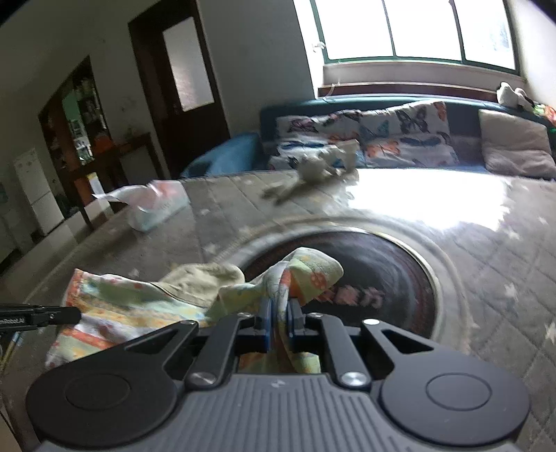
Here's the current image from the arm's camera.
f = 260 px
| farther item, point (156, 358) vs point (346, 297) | Point (346, 297) |
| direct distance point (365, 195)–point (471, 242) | 19.9 centimetres |
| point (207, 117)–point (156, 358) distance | 253.6 centimetres |
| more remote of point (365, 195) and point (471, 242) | Point (365, 195) |
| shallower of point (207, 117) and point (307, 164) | Point (307, 164) |
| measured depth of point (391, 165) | 131.1 centimetres |
